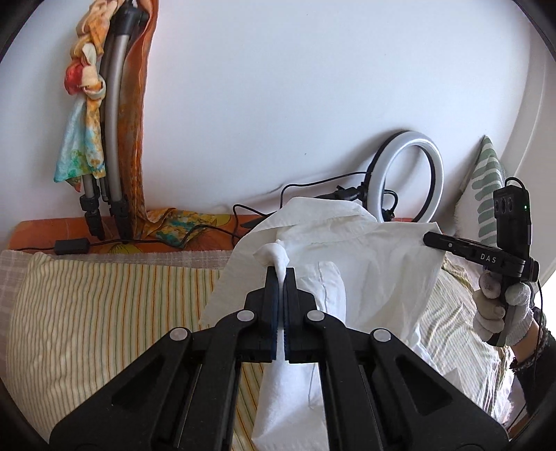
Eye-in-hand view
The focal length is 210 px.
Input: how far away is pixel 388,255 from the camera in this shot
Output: About 0.199 m.
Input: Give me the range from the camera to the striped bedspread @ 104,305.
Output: About 0.163 m.
